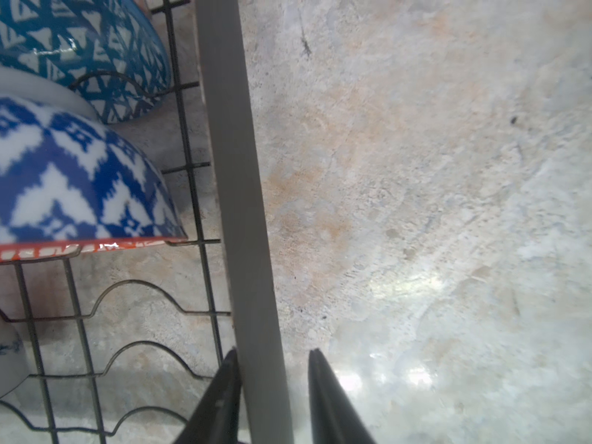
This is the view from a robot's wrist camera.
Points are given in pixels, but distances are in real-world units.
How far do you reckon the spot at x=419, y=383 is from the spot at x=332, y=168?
Best guess: 12.1 cm.
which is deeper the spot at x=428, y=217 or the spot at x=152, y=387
The spot at x=152, y=387 is deeper.
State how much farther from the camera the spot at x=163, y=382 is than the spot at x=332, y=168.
Close to 2.4 cm.
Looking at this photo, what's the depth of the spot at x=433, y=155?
Depth: 13.0 cm.
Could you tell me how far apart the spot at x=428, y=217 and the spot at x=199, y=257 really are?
It comes to 12.9 cm.
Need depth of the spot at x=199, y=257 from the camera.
Close to 14.8 cm.
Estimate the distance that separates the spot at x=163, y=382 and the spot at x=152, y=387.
It comes to 1.0 cm.
